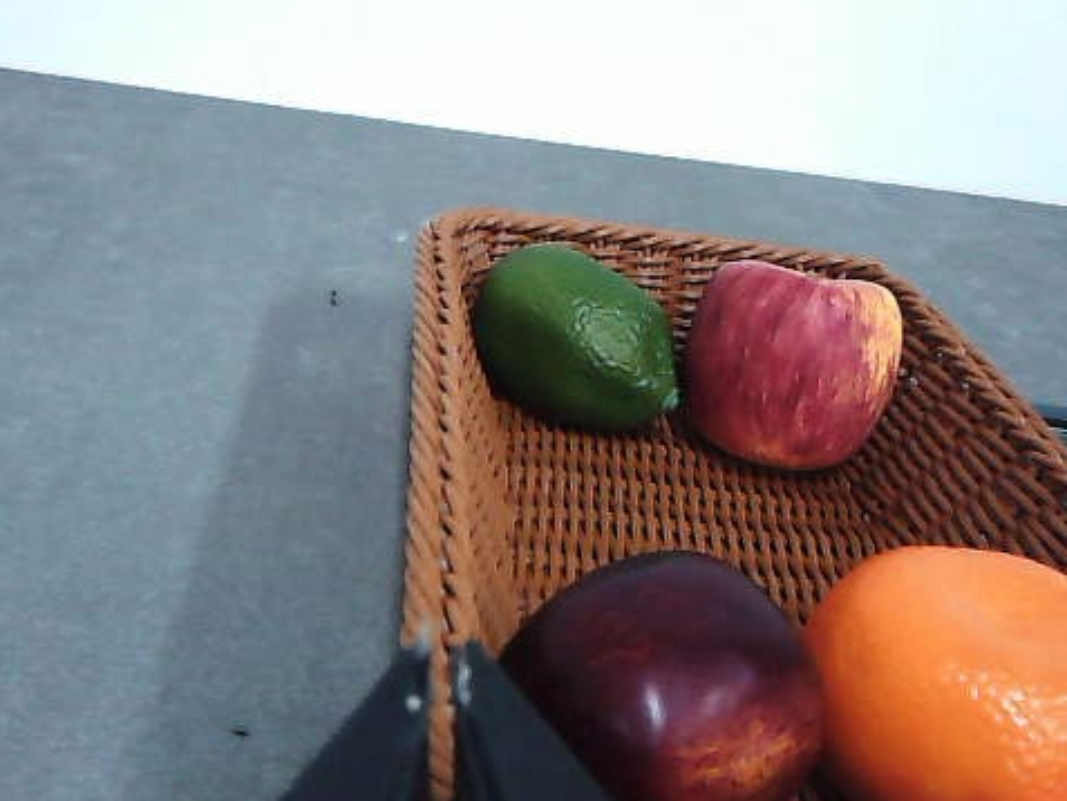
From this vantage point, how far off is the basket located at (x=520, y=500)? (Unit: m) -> 0.336 metres
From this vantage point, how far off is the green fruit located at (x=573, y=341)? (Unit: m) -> 0.349 metres
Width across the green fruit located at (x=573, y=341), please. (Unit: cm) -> 5.7 centimetres
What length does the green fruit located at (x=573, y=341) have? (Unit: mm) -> 80 millimetres
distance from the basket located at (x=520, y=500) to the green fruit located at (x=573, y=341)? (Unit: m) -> 0.059 metres
